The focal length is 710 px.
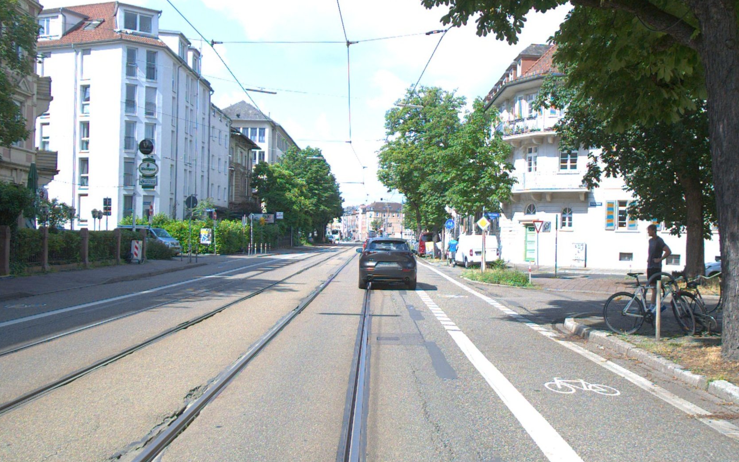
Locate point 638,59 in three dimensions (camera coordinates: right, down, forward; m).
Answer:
(4.43, -2.68, 11.62)

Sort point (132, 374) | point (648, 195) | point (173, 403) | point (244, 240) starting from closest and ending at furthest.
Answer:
point (173, 403)
point (132, 374)
point (648, 195)
point (244, 240)

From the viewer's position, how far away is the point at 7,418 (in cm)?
595

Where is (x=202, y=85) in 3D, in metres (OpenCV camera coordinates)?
(-16.17, -13.38, 69.61)

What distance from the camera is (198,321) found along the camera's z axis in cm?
1283

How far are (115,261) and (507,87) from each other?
87.2 ft

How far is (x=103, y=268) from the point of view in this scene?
28.9 m

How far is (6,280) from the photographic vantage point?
70.3 ft

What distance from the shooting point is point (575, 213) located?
4285 cm

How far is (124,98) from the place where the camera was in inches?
2176

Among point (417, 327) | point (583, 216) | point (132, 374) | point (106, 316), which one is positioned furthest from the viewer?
point (583, 216)

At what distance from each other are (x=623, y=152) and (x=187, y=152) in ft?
156

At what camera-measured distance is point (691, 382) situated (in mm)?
8272

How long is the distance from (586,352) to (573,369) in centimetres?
158

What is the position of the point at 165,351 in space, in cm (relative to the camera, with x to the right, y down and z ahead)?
(-267, 151, 942)

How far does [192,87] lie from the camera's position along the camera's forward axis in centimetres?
6653

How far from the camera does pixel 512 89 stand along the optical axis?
45938 millimetres

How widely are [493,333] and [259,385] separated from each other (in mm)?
5799

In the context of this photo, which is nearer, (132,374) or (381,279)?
(132,374)

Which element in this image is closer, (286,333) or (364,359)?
(364,359)

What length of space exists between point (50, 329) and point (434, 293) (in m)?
11.5

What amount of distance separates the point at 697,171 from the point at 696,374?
18.6 metres
